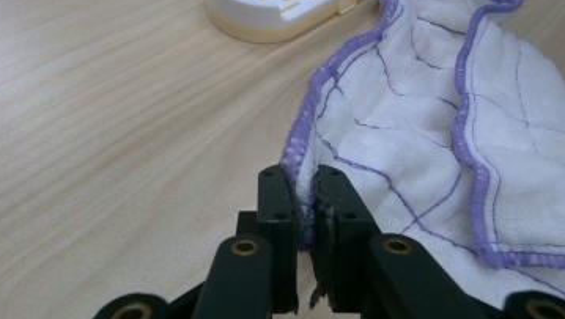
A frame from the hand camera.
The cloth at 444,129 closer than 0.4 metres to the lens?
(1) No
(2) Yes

2

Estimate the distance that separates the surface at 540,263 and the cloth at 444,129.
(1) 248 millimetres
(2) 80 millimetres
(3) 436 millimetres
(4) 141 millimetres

2

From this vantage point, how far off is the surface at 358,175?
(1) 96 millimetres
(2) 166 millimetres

2

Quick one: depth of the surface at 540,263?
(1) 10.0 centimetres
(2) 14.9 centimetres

2

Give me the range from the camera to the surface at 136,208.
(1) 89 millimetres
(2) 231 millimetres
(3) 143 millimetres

3

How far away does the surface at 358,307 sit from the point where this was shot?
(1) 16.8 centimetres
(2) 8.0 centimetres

2

